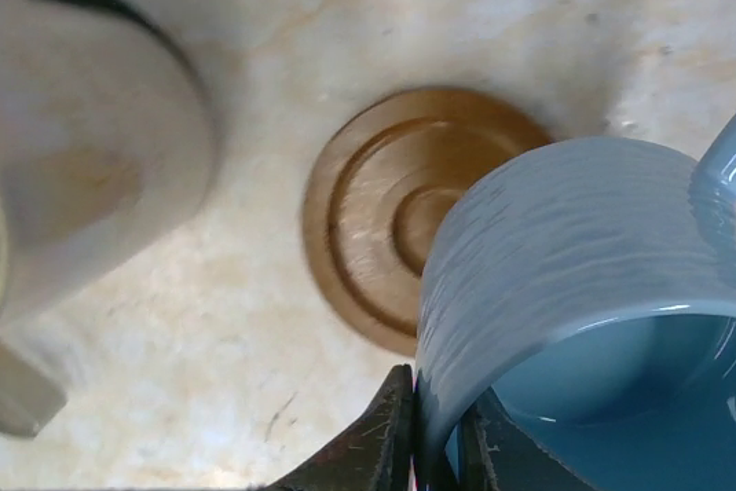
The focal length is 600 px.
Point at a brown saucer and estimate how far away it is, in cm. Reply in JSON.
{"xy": [402, 161], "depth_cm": 22.5}
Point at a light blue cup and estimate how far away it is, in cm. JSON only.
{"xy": [621, 306], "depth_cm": 10.1}
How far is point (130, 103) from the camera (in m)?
0.17
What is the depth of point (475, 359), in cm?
11.2
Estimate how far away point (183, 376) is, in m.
0.27
